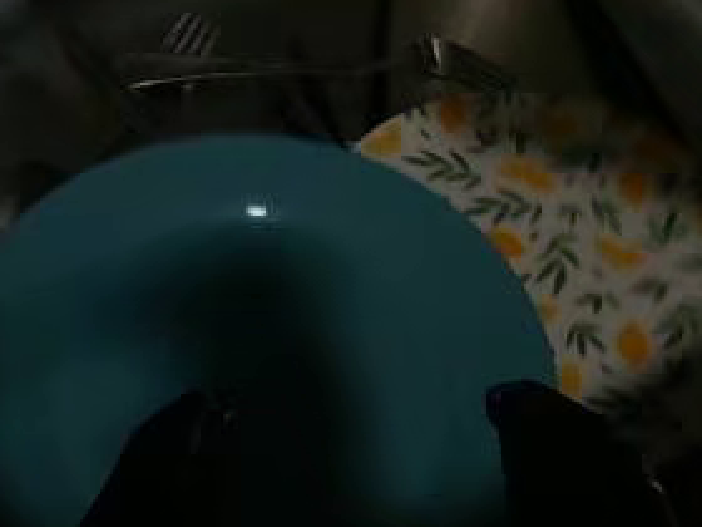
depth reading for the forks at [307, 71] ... 473 mm
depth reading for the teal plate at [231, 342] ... 344 mm
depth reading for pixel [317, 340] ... 345 mm
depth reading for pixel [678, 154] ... 413 mm
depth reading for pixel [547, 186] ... 407 mm
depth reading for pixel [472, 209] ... 399 mm
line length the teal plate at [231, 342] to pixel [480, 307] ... 85 mm
